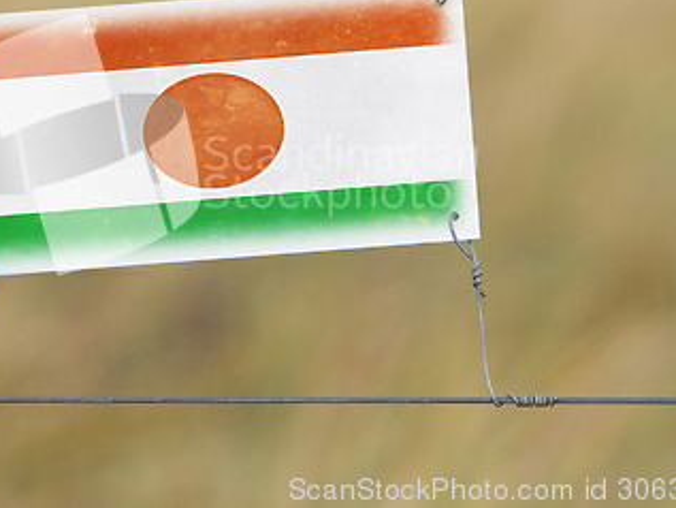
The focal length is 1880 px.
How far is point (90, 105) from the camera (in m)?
0.91
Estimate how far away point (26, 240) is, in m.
0.90
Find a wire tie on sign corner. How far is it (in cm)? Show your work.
Pixel: (483, 327)
Edge pixels: (451, 214), (521, 406)
Size in pixels = √((521 - 451)² + (406 - 214)²) = 204 px
Actual size ≈ 10.1 cm
Distance from the camera = focal length · actual size / size in pixels = 1880 · 10.1 / 204 = 93.1 cm
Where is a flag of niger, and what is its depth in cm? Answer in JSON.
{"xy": [210, 129], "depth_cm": 90.3}
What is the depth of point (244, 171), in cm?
90.3
